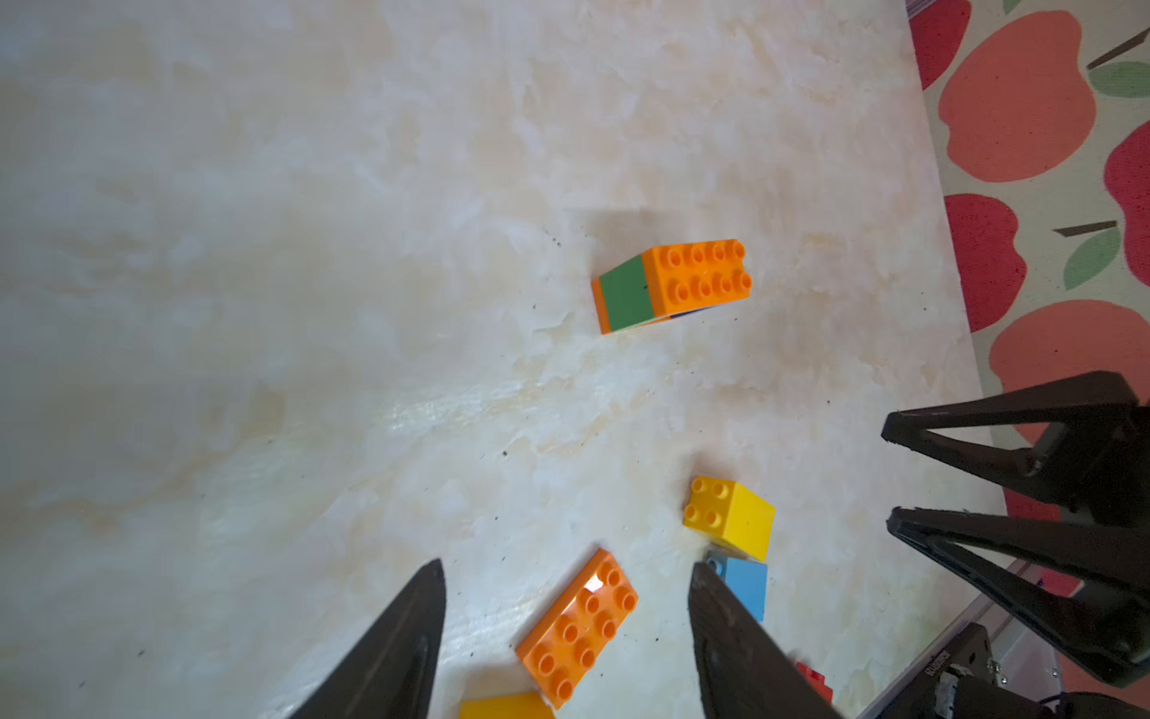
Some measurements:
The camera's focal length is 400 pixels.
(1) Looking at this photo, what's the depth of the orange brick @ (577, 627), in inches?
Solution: The camera is 7.7in from the orange brick @ (577, 627).
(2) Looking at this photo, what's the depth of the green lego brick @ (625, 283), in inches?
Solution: The camera is 8.5in from the green lego brick @ (625, 283).
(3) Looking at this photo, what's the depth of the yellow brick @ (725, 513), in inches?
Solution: The camera is 9.1in from the yellow brick @ (725, 513).
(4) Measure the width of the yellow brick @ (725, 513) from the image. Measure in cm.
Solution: Close to 3.4cm.
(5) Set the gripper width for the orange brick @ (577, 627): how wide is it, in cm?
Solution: 3.4cm or so.
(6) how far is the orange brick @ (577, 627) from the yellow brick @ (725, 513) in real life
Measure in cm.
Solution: I get 10.1cm.
